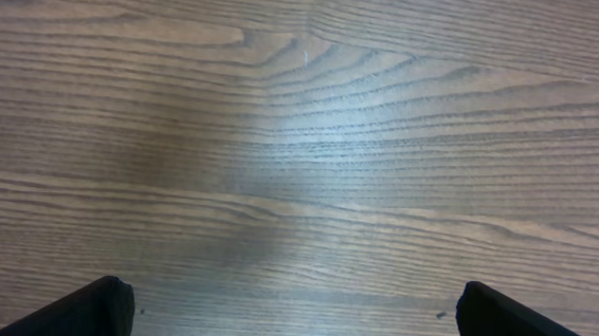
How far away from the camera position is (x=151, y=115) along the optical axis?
250 mm

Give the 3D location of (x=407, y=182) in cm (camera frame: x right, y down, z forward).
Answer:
(8.6, 1.2, 27.6)

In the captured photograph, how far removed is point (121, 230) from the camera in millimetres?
252

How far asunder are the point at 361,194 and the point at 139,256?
17.7 centimetres

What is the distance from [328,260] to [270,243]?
48 mm

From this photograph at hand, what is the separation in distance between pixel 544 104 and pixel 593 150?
0.200 ft

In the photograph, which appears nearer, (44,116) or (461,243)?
(44,116)

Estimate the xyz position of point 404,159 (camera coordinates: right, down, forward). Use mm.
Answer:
(83, -7, 274)

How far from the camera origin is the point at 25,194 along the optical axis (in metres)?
0.243

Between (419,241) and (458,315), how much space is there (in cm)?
19.2

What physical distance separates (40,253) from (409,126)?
29.5 cm

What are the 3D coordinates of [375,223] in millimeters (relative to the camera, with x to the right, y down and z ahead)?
(60, 44, 275)

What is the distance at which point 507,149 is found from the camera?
0.284 m

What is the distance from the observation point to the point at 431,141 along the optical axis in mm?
276

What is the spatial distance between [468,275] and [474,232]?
1.43 inches

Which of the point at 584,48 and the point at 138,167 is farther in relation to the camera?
the point at 584,48

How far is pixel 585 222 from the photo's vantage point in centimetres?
29.7

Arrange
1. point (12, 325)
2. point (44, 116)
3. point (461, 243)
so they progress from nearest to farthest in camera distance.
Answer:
point (12, 325) → point (44, 116) → point (461, 243)

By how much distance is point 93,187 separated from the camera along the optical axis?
248 mm

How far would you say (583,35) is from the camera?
286 millimetres

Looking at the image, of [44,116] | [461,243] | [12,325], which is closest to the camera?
[12,325]

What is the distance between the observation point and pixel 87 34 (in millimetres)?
242

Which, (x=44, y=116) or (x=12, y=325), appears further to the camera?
(x=44, y=116)
